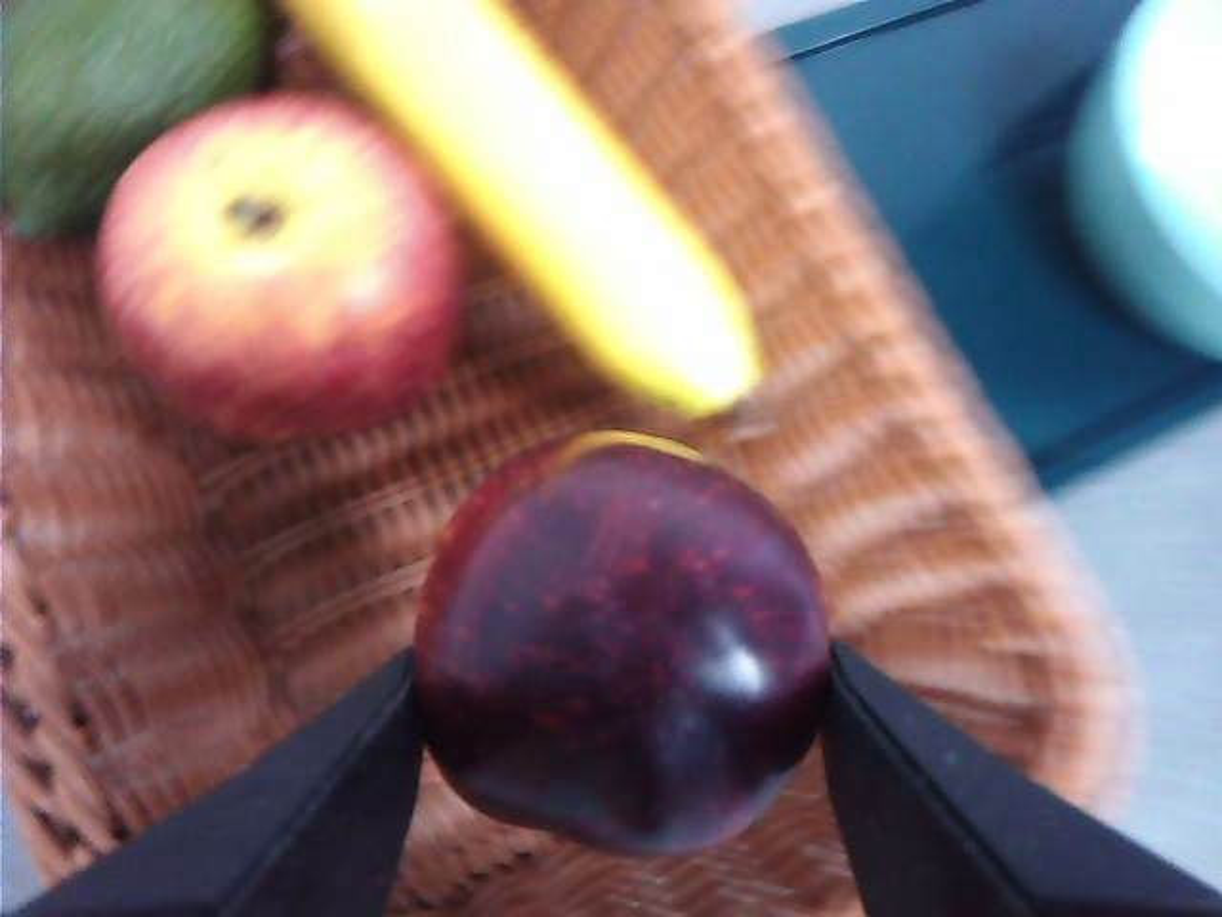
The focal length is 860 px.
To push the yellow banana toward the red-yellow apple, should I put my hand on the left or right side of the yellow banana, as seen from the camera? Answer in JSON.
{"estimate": "right"}
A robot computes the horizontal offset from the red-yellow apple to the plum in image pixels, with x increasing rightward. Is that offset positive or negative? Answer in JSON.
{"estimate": "positive"}
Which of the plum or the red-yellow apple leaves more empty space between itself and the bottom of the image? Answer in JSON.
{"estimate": "the red-yellow apple"}
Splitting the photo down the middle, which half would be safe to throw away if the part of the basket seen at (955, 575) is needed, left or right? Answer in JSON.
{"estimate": "left"}
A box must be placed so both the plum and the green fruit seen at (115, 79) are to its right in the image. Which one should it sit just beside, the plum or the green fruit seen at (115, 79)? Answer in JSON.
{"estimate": "the green fruit"}
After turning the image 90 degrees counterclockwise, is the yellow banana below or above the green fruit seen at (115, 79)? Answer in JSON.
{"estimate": "above"}
